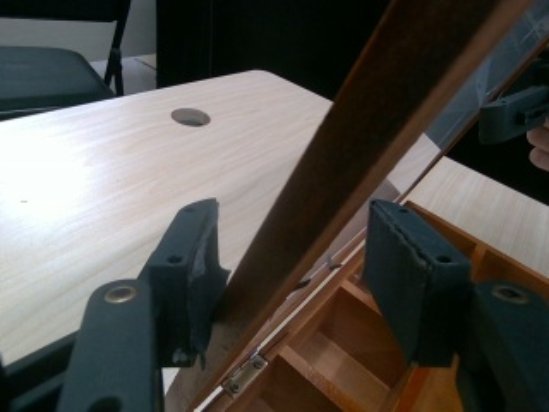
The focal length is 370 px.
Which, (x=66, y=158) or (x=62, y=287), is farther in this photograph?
(x=66, y=158)

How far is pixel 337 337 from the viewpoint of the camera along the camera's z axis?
0.825ft

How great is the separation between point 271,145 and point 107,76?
0.81 m

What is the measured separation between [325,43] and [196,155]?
828 mm

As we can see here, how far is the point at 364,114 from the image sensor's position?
4.9 cm

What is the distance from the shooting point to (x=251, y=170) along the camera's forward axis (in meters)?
0.40

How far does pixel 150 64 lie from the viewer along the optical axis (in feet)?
6.46

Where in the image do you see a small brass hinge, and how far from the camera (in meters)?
(246, 376), 0.171 meters

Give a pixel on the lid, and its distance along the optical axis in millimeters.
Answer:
(374,110), 48 millimeters

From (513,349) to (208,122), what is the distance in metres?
0.45

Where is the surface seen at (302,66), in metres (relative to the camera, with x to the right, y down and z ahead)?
(0.086, -0.432, 1.155)

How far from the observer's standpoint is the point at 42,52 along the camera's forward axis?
3.466 ft

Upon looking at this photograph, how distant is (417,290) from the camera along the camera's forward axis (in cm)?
7.1

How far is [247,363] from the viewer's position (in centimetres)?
17.7

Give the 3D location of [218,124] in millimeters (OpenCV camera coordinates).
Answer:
(-71, -103, 468)

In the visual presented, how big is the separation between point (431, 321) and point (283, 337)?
13.3 cm

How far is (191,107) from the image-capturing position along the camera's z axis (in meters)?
0.49

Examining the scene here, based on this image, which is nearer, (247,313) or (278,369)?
(247,313)

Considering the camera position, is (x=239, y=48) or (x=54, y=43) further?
(x=54, y=43)
